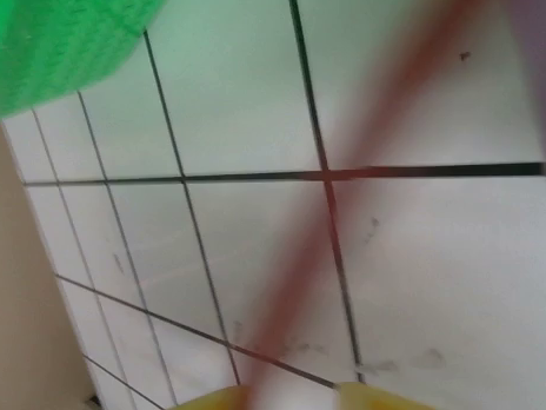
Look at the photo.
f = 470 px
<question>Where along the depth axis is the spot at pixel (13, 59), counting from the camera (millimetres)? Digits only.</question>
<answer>152</answer>
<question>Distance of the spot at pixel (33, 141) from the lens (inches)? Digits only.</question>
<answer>16.2</answer>
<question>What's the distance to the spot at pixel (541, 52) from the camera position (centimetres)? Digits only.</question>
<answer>11.3</answer>
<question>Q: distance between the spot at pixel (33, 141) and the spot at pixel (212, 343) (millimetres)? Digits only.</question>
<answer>254</answer>
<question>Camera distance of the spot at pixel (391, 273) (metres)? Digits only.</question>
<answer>0.167</answer>
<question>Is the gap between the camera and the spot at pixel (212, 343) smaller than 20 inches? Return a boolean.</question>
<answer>true</answer>
